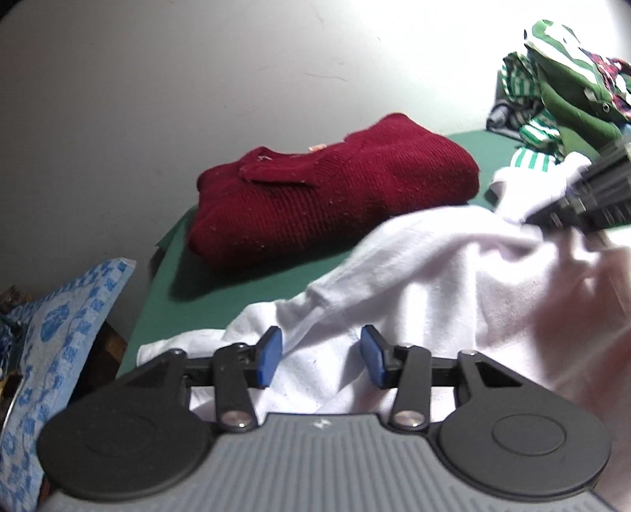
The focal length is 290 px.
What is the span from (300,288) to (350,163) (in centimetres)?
11.5

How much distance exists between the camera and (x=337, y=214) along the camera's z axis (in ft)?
0.754

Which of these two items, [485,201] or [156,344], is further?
[485,201]

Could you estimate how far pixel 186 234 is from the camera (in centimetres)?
35.7

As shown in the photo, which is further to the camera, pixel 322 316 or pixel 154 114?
pixel 154 114

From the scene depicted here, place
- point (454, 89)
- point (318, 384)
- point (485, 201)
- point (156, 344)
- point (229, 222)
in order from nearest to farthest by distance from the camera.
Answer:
point (318, 384), point (156, 344), point (229, 222), point (485, 201), point (454, 89)

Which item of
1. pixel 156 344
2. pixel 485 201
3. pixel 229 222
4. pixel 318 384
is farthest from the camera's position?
pixel 485 201

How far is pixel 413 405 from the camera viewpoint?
6.5 centimetres

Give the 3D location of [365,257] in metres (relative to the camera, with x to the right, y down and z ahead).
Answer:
(0.021, -0.002, 0.155)

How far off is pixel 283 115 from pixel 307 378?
37.1cm

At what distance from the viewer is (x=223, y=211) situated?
0.236m

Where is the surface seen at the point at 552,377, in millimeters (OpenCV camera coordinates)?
(121, 62, 112)

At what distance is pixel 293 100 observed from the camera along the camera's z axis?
0.380 m

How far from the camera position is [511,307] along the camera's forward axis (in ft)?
0.444

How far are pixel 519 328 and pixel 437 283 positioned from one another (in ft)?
0.182

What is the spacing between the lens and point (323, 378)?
149mm

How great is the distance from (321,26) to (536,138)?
1.127 ft

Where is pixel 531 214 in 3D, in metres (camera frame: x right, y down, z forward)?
(0.142, -0.033, 0.165)

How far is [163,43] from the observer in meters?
0.286

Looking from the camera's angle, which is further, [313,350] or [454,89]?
[454,89]

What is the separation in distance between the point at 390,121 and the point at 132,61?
0.391 metres

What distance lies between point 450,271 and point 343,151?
168mm

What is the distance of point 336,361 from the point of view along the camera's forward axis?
0.503 ft
